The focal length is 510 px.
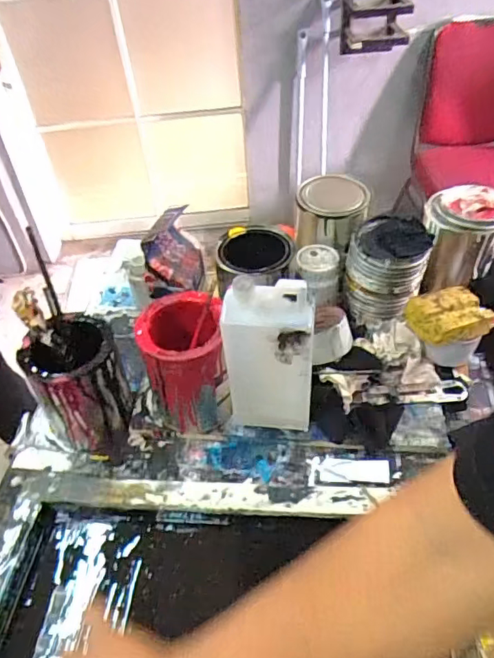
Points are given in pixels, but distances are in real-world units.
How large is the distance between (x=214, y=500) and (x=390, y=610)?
10.49 inches

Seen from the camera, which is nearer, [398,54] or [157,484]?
[157,484]

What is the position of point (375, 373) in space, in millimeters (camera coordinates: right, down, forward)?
(169, 58, 678)

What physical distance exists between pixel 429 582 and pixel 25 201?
2247mm

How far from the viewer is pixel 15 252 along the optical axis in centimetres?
219.3

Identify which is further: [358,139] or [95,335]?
[358,139]

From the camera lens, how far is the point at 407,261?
67.9cm

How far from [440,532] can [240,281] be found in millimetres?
293

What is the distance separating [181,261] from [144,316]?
114mm

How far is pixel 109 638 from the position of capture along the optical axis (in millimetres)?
437

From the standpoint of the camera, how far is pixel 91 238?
8.121ft

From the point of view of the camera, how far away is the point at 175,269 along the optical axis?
0.674 metres

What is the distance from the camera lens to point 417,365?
2.257 ft

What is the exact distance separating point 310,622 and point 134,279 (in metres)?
0.564

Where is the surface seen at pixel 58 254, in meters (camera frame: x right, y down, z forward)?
(-0.901, -0.356, 2.426)

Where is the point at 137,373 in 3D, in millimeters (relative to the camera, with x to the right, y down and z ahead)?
(-163, 66, 763)

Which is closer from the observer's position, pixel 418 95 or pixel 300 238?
pixel 300 238

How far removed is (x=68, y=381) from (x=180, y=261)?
0.219m

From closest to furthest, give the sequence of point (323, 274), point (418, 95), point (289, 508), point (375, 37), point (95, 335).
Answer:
point (289, 508) → point (95, 335) → point (323, 274) → point (375, 37) → point (418, 95)

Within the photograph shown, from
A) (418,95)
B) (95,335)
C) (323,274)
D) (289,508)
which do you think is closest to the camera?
(289,508)

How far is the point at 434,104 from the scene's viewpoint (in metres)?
2.110

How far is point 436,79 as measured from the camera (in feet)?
6.533

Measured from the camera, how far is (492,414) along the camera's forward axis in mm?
668
